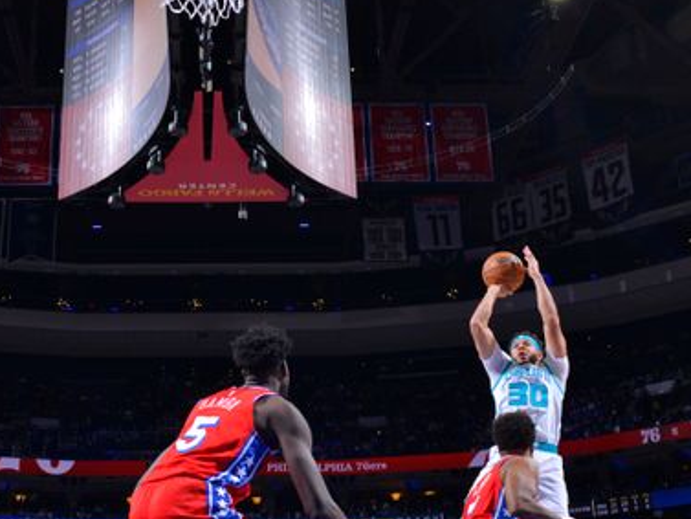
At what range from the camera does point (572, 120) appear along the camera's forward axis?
103ft

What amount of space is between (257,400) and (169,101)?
375 inches

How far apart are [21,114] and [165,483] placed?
19.0 m

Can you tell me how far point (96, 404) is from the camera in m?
38.0

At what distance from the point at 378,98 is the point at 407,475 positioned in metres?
15.3

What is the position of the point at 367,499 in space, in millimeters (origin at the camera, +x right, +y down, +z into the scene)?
(755, 8554, 39319)

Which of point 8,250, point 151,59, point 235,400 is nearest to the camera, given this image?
point 235,400

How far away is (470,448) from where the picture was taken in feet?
119

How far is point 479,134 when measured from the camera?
23265 mm

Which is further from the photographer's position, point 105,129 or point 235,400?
point 105,129

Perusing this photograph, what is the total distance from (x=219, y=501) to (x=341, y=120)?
428 inches

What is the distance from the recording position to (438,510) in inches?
1484

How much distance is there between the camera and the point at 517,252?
33.1m

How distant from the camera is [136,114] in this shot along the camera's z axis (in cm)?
1361

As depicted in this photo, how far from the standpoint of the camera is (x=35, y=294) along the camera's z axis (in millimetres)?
36532

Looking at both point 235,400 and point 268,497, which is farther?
point 268,497

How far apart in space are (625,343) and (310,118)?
2654 cm

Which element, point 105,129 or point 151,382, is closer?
point 105,129

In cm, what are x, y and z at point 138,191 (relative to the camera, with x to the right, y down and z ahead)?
(-346, -114, 1814)

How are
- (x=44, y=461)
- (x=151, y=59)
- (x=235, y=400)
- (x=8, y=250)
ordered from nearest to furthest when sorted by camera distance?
1. (x=235, y=400)
2. (x=151, y=59)
3. (x=8, y=250)
4. (x=44, y=461)

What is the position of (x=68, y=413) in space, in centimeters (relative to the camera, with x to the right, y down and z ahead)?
(-964, 538, 3736)

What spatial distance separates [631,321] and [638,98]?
10319 millimetres

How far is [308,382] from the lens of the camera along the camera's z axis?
40118 mm
